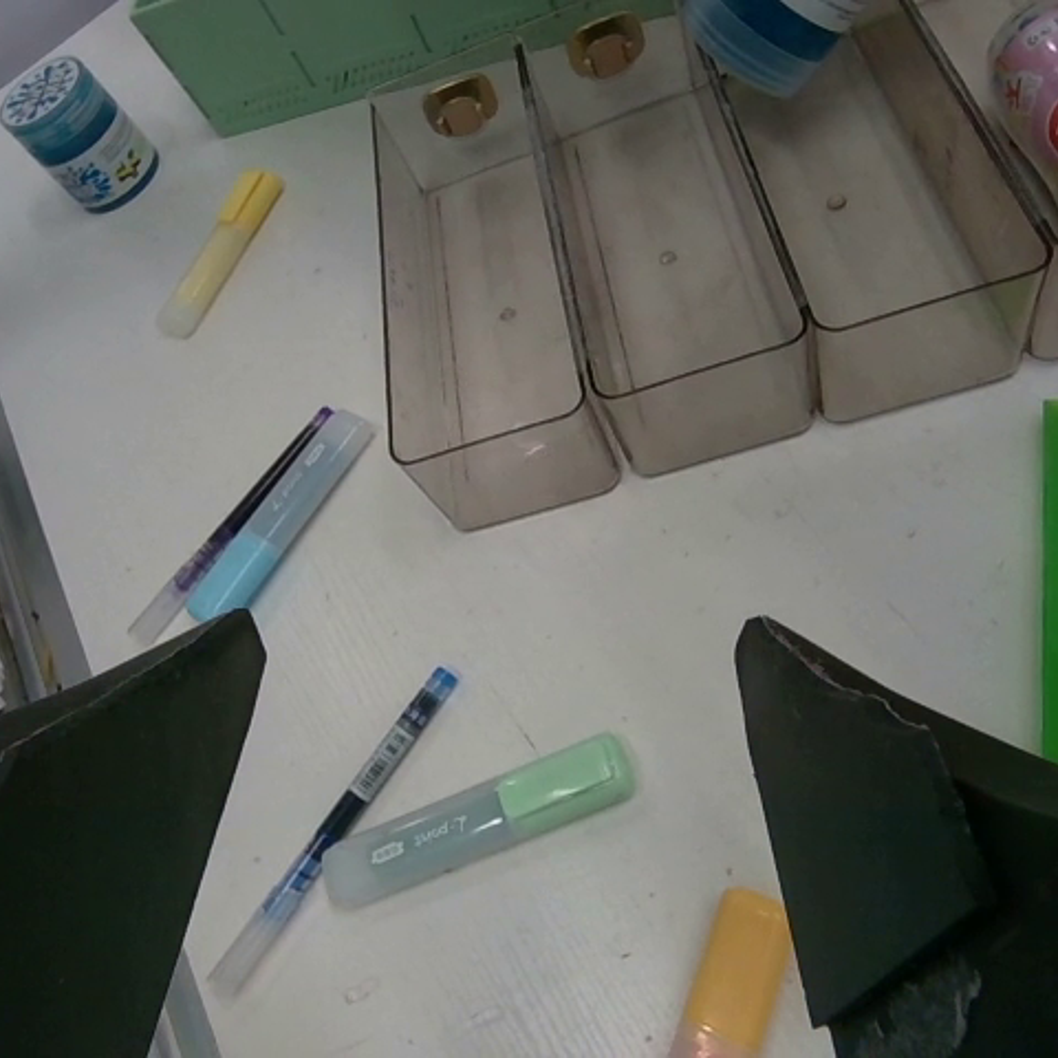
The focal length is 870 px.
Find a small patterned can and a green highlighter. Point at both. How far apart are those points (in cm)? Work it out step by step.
Small patterned can: at (65, 120), depth ≈ 53.1 cm
Green highlighter: at (580, 781), depth ≈ 29.7 cm
Gap across the image ≈ 46.2 cm
Depth gap = 53.1 - 29.7 = 23.4 cm
Distance = √(gap across the image² + depth gap²) = √(46.2² + 23.4²) = 51.8 cm
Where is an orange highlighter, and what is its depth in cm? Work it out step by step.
Position in the image: (732, 1001)
Opposite edges: (699, 970), (777, 996)
Span in pixels = √((777 - 699)² + (996 - 970)²) = 82 px
Real span ≈ 2.3 cm
Distance = focal length · real span / span in pixels = 870 · 2.3 / 82 = 24.4 cm
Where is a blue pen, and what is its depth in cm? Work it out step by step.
Position in the image: (265, 924)
Opposite edges: (219, 988), (451, 672)
Span in pixels = √((451 - 219)² + (988 - 672)²) = 392 px
Real span ≈ 14.5 cm
Distance = focal length · real span / span in pixels = 870 · 14.5 / 392 = 32.2 cm
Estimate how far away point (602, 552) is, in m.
0.349
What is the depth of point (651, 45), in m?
0.430
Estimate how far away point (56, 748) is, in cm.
8.9
